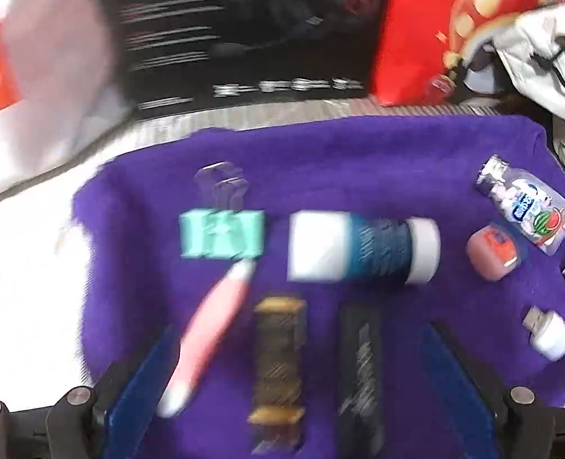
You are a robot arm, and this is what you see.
sensor-to-point x=364, y=54 distance:
25.7 centimeters
depth of point x=90, y=405:
6.6 centimeters
depth reading for point x=118, y=223:
17.7 centimeters
sensor-to-point x=166, y=429 distance:
14.0 centimeters
point x=325, y=47 distance from lens:
24.6 centimeters
distance point x=364, y=54 to point x=325, y=47:
3.6 centimeters
line length point x=166, y=429 to point x=90, y=405:
9.2 centimeters
Distance (point x=118, y=223, point x=93, y=254):
2.3 centimeters
